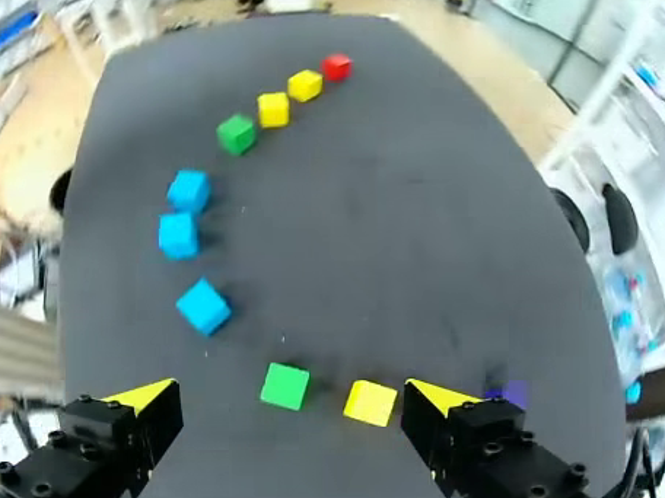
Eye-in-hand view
Prompt: distance camera the green cube
Use a full sentence.
Response: The camera's distance to the green cube comes out to 8.5 inches.

Prompt: How wide is the green cube, for grasping purposes? Use a full sentence.
Response: The span of the green cube from edge to edge is 1.2 inches.

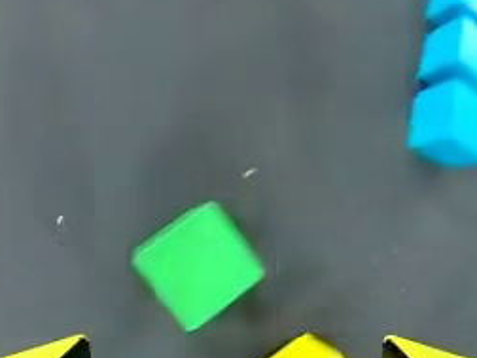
Prompt: distance camera the small green cube
Use a full sentence.
Response: The camera's distance to the small green cube comes out to 4.8 inches.

Prompt: How wide is the small green cube, for grasping purposes? Use a full sentence.
Response: The span of the small green cube from edge to edge is 1.3 inches.

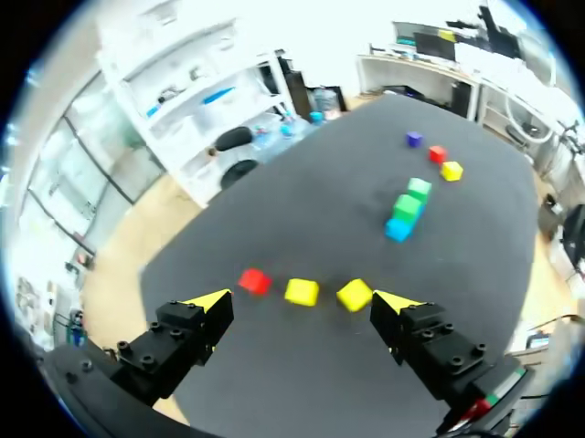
Prompt: distance camera the red cube
Use a full sentence.
Response: The camera's distance to the red cube comes out to 10.8 inches.

Prompt: How wide is the red cube, for grasping purposes? Use a full sentence.
Response: The span of the red cube from edge to edge is 1.9 inches.

